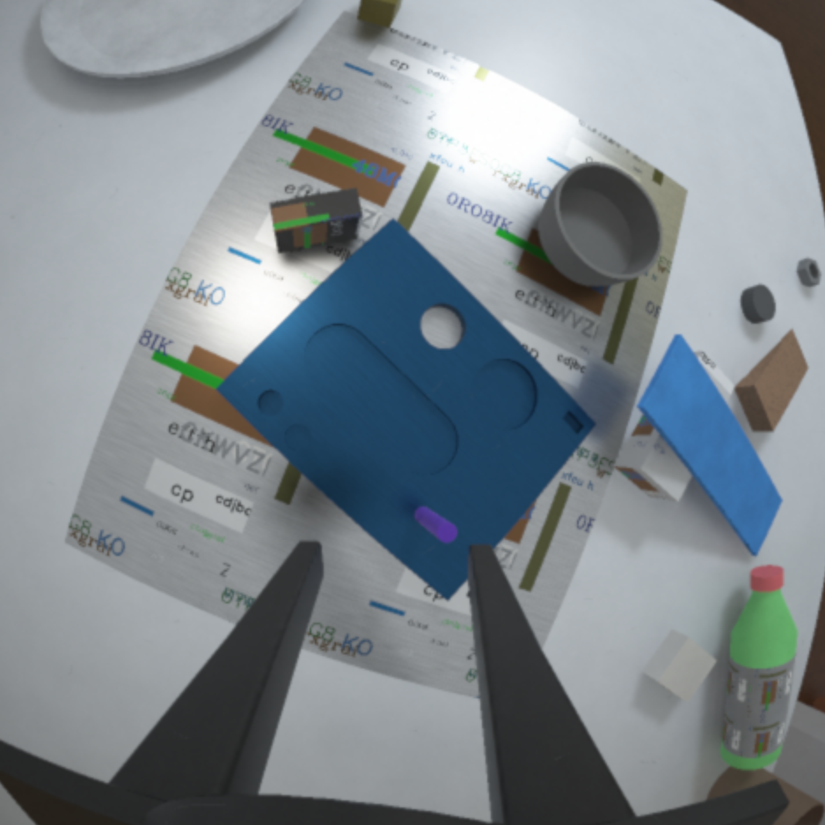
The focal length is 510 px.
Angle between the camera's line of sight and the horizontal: 79 deg
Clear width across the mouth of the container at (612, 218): 3 inches
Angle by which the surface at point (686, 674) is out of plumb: 90 deg
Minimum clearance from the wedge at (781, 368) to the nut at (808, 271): 2 inches
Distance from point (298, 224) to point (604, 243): 9 inches
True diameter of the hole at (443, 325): 1 inch
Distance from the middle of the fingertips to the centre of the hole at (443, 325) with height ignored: 5 inches
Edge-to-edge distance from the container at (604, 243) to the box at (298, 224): 5 inches
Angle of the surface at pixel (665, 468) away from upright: 90 deg
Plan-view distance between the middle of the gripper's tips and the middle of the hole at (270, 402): 3 inches
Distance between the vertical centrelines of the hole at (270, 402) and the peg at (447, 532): 4 inches
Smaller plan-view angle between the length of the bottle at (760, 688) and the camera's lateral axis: 83 deg
